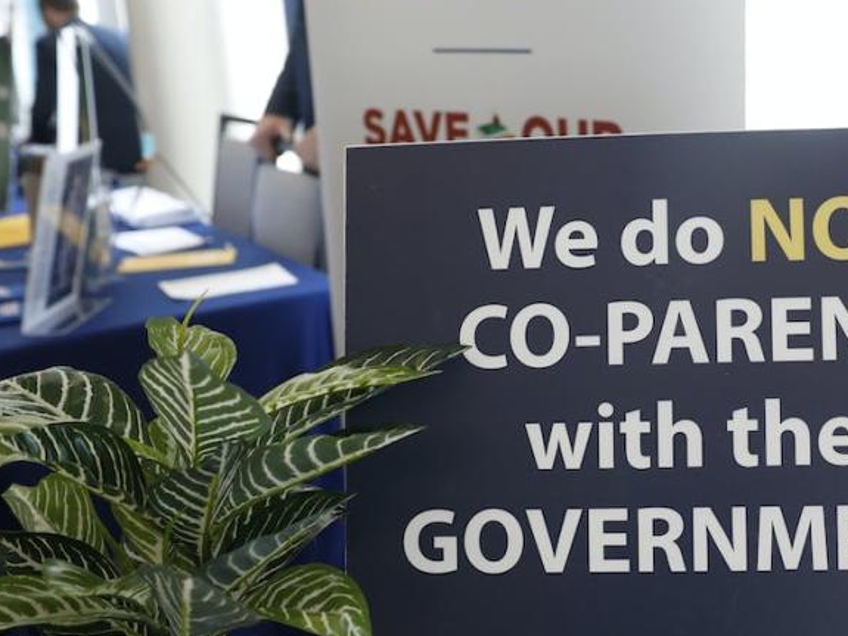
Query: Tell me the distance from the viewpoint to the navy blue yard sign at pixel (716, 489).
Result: It's about 0.898 m away.
